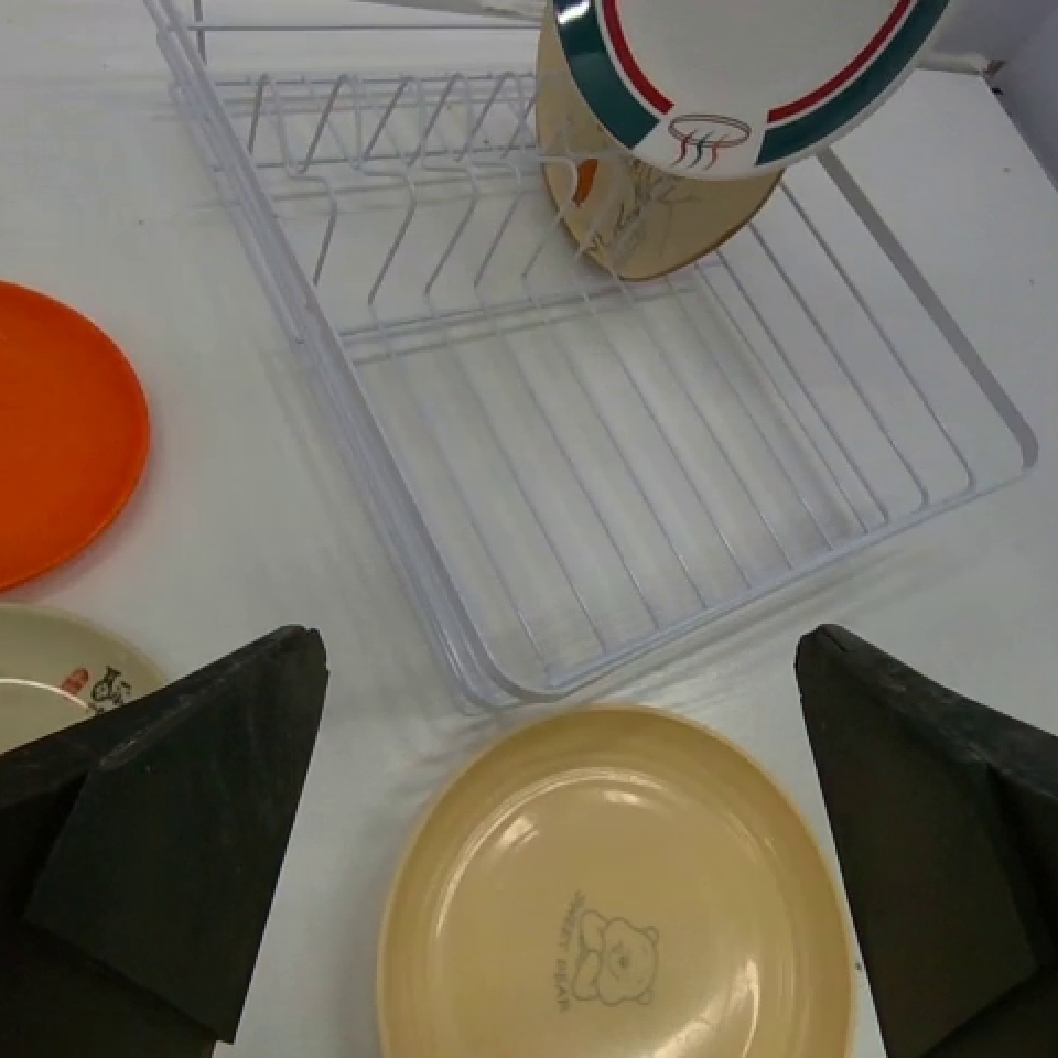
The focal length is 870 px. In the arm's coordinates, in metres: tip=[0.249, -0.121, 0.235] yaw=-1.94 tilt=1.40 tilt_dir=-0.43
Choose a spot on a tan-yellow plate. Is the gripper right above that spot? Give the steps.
Tan-yellow plate: pixel (644, 221)
Spot straight below the gripper: (384, 844)
Offset right in the image ≈ 0.097 m
Offset up in the image ≈ 0.323 m
Image right, in the arm's axes = (cos(yaw), sin(yaw)) = (cos(-1.94), sin(-1.94)) = (-0.361, -0.933)
Image up, in the arm's axes = (-sin(yaw), cos(yaw)) = (0.933, -0.361)
Move = offset right × image right + offset up × image up = 0.097 × (-0.361, -0.933) + 0.323 × (0.933, -0.361) = (0.266, -0.207) m
New position = tip + move = (0.249, -0.121) + (0.266, -0.207) = (0.515, -0.328) m
Length of the move = √(0.266² + (-0.207)²) = 0.337 m
Lined up (within 0.02 m)? 0.337 ≥ 0.02, so no
